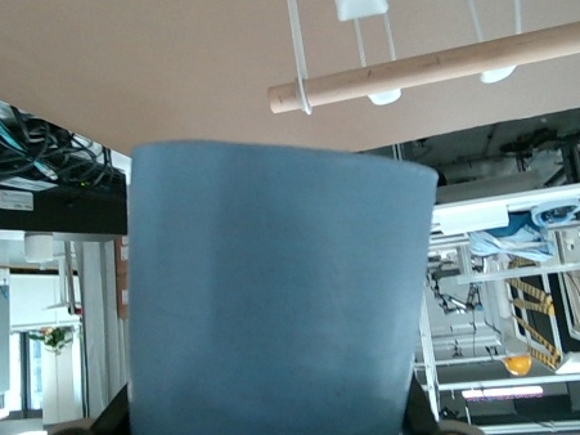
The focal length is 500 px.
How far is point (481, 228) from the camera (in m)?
2.067
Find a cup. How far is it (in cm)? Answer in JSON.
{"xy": [277, 328], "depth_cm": 10.5}
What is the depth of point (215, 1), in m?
0.446
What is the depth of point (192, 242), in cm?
10.5
